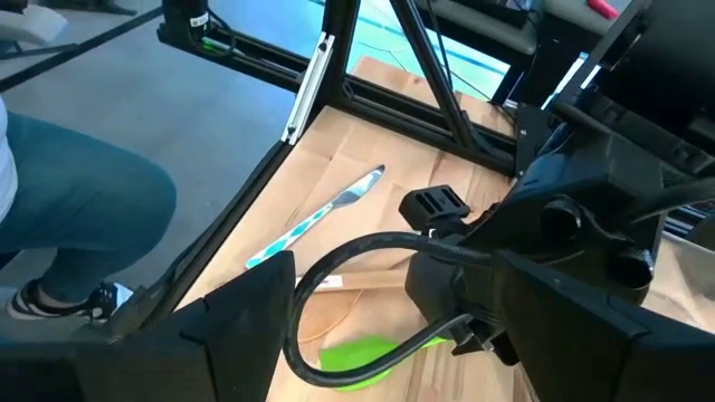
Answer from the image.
(1) How far does the teal handle at (317, 216) lie from the point of view of this shot? Tell me briefly.
Solution: About 414 mm from the camera.
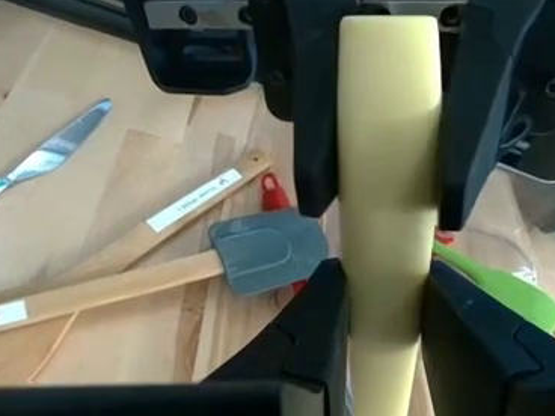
(2) How far does the spot at (223, 128) lie from the point of view of this shot? Tell me briefly.
Solution: About 453 mm from the camera.
